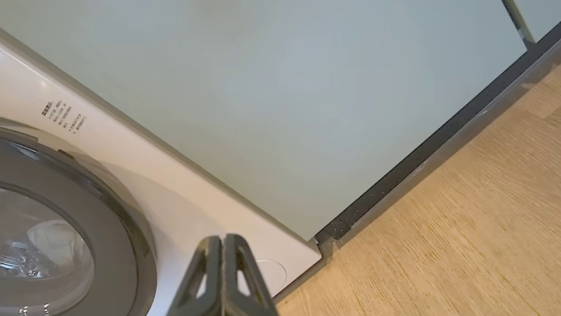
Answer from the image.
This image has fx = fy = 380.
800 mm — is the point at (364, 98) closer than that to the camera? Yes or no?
Yes
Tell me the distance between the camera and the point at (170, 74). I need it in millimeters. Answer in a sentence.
The point at (170, 74) has a depth from the camera of 459 mm.
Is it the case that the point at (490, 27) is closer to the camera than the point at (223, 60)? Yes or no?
No
